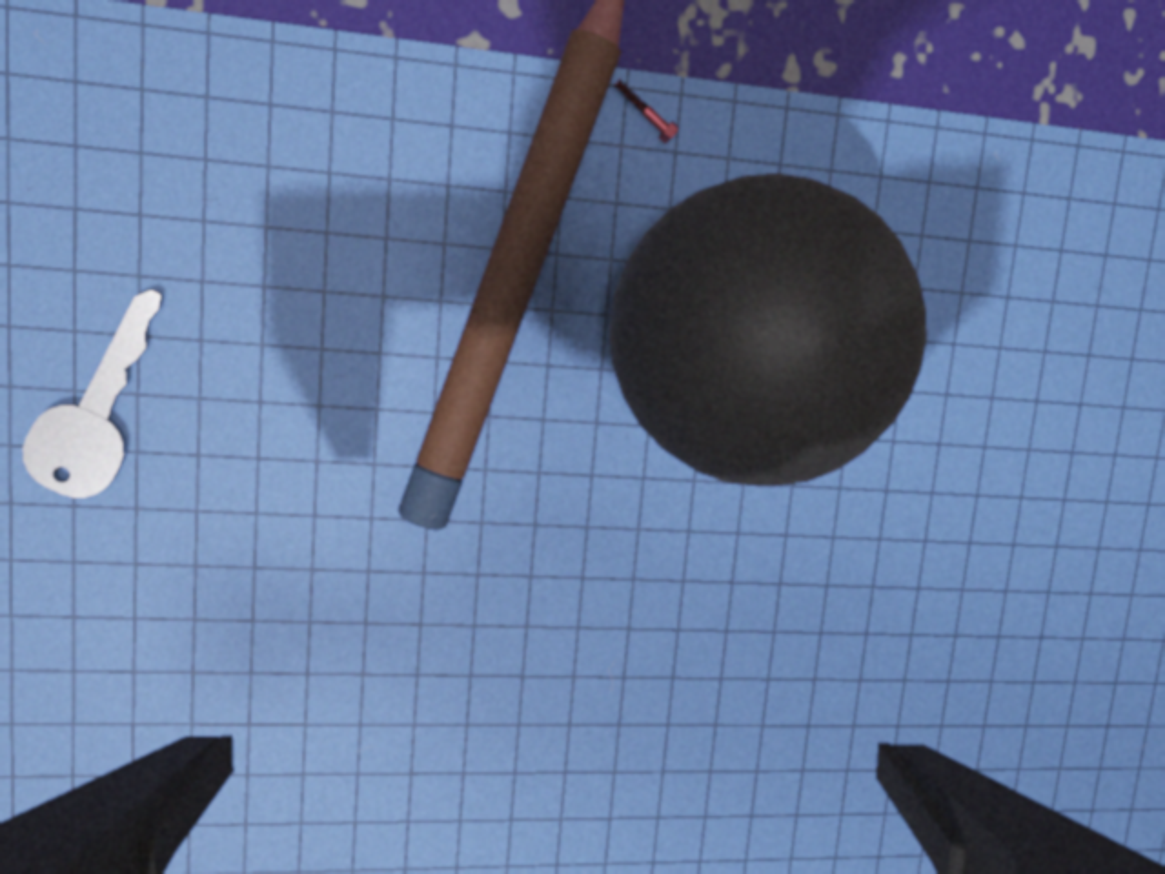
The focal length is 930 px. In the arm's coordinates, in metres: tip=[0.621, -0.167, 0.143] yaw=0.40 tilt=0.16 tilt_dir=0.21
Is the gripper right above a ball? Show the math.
Ball: at (769, 330)
Spot straight below the gripper: (509, 590)
Offset right in the picture: about 0.040 m
Offset up in the picture: about 0.070 m
Picture right, in the arm's axes = (cos(yaw), sin(yaw)) = (cos(0.40), sin(0.40)) = (0.921, 0.389)
Picture up, in the arm's axes = (-sin(yaw), cos(yaw)) = (-0.389, 0.921)
Move = offset right * picture right + offset up * picture up = 0.040 * (0.921, 0.389) + 0.070 * (-0.389, 0.921) = (0.010, 0.080) m
Target = tip + move = (0.621, -0.167) + (0.010, 0.080) = (0.631, -0.087) m
Length of the move = sqrt(0.010^2 + 0.080^2) = 0.081 m
Lined up (within 0.02 m)? 0.081 >= 0.02, so no
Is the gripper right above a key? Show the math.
Key: at (90, 421)
Spot straight below the gripper: (509, 590)
Offset right in the picture: about -0.095 m
Offset up in the picture: about 0.045 m
Picture right, in the arm's axes = (cos(yaw), sin(yaw)) = (cos(0.40), sin(0.40)) = (0.921, 0.389)
Picture up, in the arm's axes = (-sin(yaw), cos(yaw)) = (-0.389, 0.921)
Move = offset right * picture right + offset up * picture up = -0.095 * (0.921, 0.389) + 0.045 * (-0.389, 0.921) = (-0.105, 0.004) m
Target = tip + move = (0.621, -0.167) + (-0.105, 0.004) = (0.516, -0.163) m
Length of the move = sqrt((-0.105)^2 + 0.004^2) = 0.105 m
Lined up (within 0.02 m)? 0.105 >= 0.02, so no
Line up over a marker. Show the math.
Marker: at (514, 266)
Spot straight below the gripper: (509, 590)
Offset right in the picture: about -0.002 m
Offset up in the picture: about 0.081 m
Picture right, in the arm's axes = (cos(yaw), sin(yaw)) = (cos(0.40), sin(0.40)) = (0.921, 0.389)
Picture up, in the arm's axes = (-sin(yaw), cos(yaw)) = (-0.389, 0.921)
Move = offset right * picture right + offset up * picture up = -0.002 * (0.921, 0.389) + 0.081 * (-0.389, 0.921) = (-0.033, 0.074) m
Target = tip + move = (0.621, -0.167) + (-0.033, 0.074) = (0.588, -0.093) m
Length of the move = sqrt((-0.033)^2 + 0.074^2) = 0.081 m
Lined up already (within 0.02 m)? 0.081 >= 0.02, so no
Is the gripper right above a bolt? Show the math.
Bolt: at (648, 113)
Spot straight below the gripper: (509, 590)
Offset right in the picture: about 0.031 m
Offset up in the picture: about 0.117 m
Picture right, in the arm's axes = (cos(yaw), sin(yaw)) = (cos(0.40), sin(0.40)) = (0.921, 0.389)
Picture up, in the arm's axes = (-sin(yaw), cos(yaw)) = (-0.389, 0.921)
Move = offset right * picture right + offset up * picture up = 0.031 * (0.921, 0.389) + 0.117 * (-0.389, 0.921) = (-0.017, 0.120) m
Target = tip + move = (0.621, -0.167) + (-0.017, 0.120) = (0.604, -0.047) m
Length of the move = sqrt((-0.017)^2 + 0.120^2) = 0.121 m
Lined up (within 0.02 m)? 0.121 >= 0.02, so no
